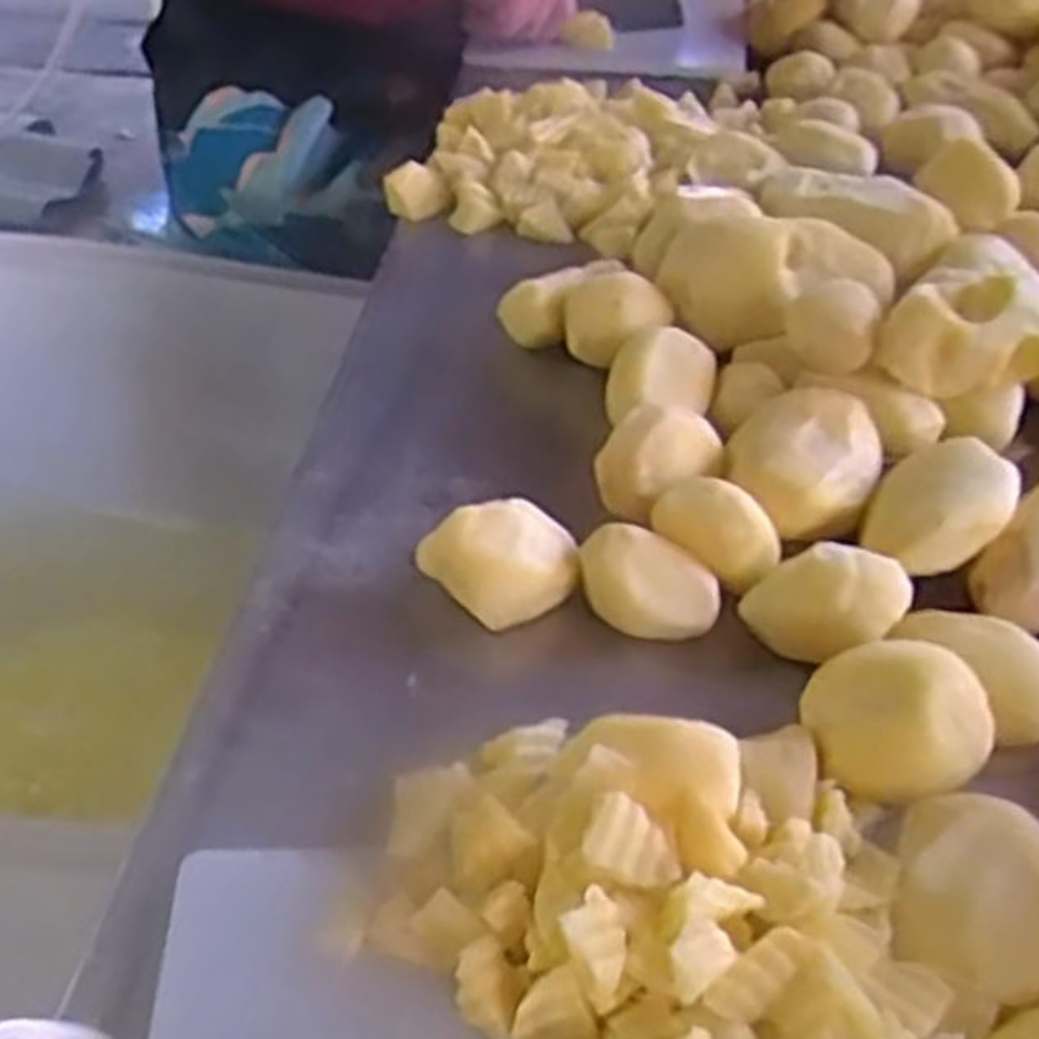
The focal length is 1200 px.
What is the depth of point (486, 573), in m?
0.529
